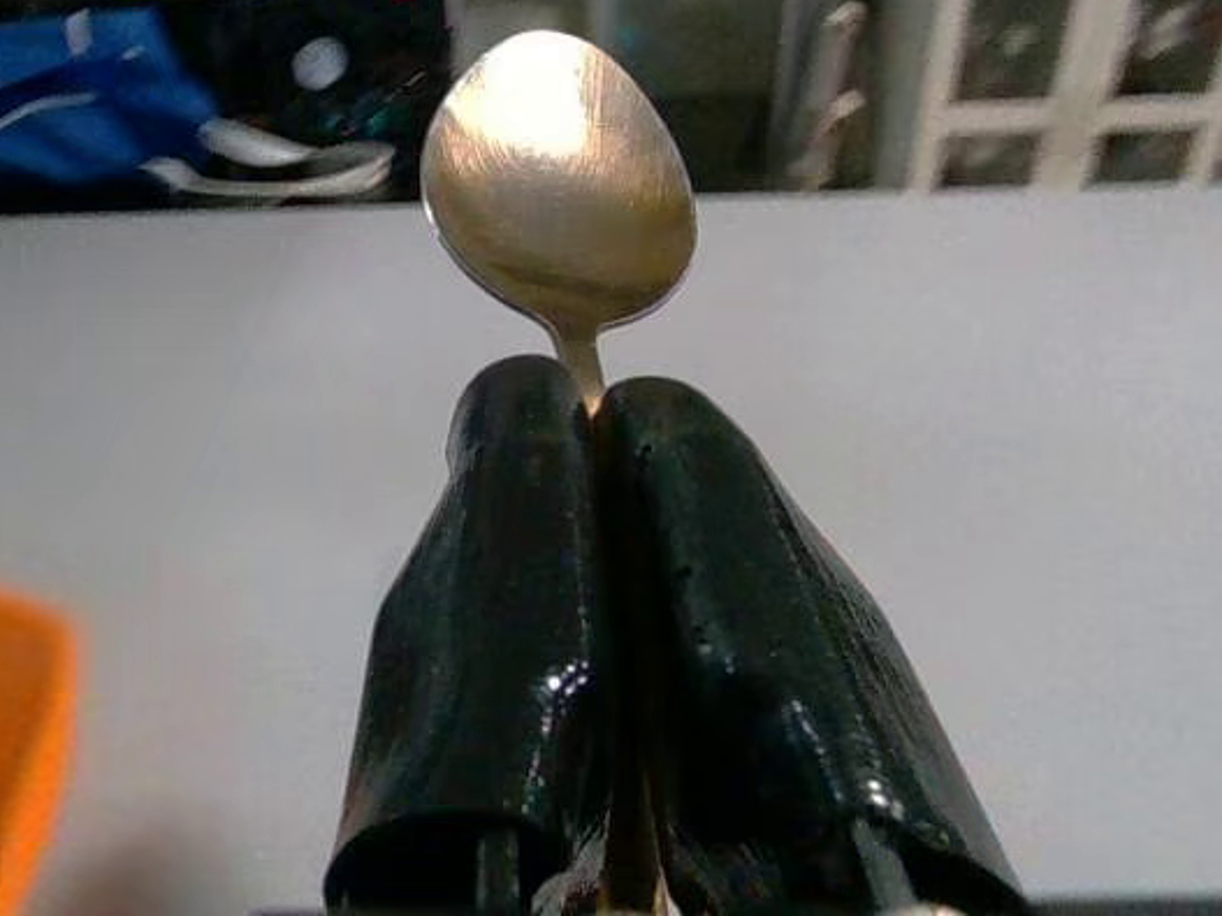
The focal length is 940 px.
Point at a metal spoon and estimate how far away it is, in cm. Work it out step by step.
Pixel: (562, 214)
Edge pixels: (458, 81), (667, 298)
Size in the image = sqrt((667 - 458)**2 + (298 - 81)**2) = 301 px
Physical size ~ 4.1 cm
Depth = focal length * physical size / size in the image = 940 * 4.1 / 301 = 12.8 cm
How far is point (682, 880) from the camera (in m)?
0.06
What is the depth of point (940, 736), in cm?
6.2
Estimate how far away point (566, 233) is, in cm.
12.4
